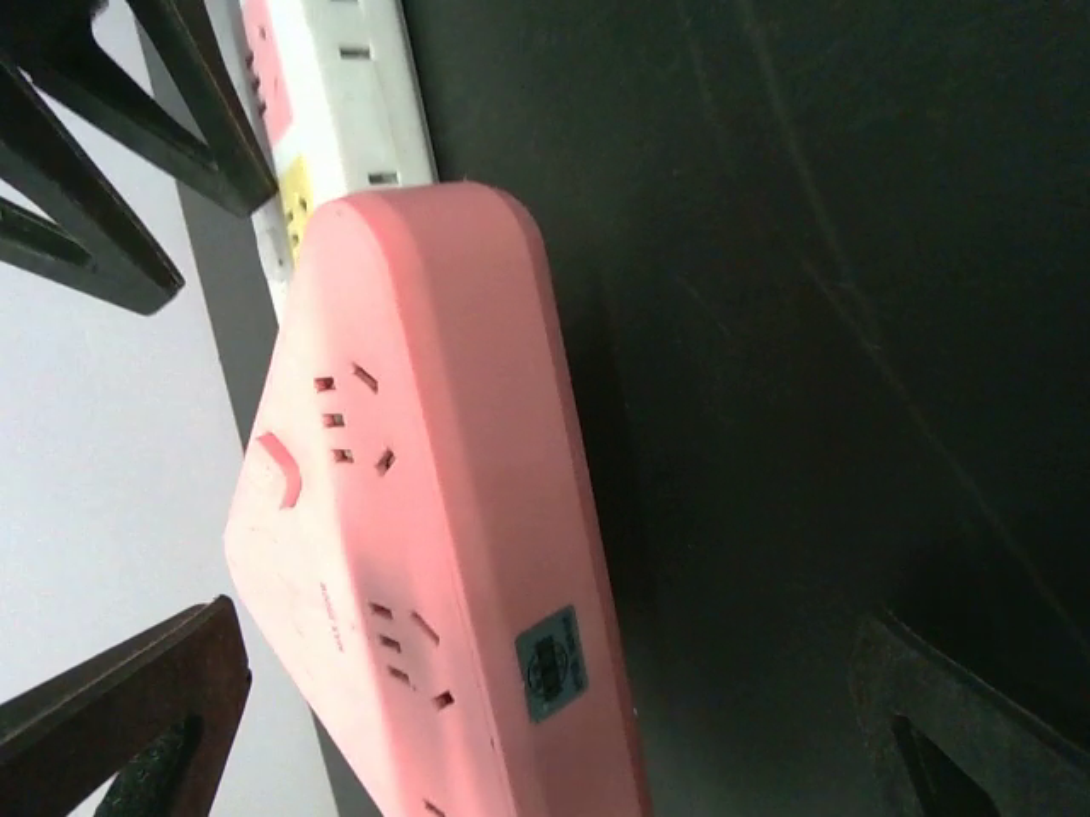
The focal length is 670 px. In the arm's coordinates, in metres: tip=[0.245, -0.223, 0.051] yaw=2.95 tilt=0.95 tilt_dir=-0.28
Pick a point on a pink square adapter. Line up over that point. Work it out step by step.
Pink square adapter: pixel (414, 545)
Spot straight below the gripper: (593, 623)
Gap right in the image ≈ -0.019 m
Gap up in the image ≈ 0.011 m
Image right, in the arm's axes = (cos(yaw), sin(yaw)) = (cos(2.95), sin(2.95)) = (-0.982, 0.190)
Image up, in the arm's axes = (-sin(yaw), cos(yaw)) = (-0.190, -0.982)
Move = gap right * image right + gap up * image up = -0.019 * (-0.982, 0.190) + 0.011 * (-0.190, -0.982) = (0.017, -0.014) m
Target = tip + move = (0.245, -0.223) + (0.017, -0.014) = (0.262, -0.237) m
Length of the move = sqrt(0.017^2 + (-0.014)^2) = 0.022 m
Lined up to begin with (within 0.02 m)? 0.022 >= 0.02, so no
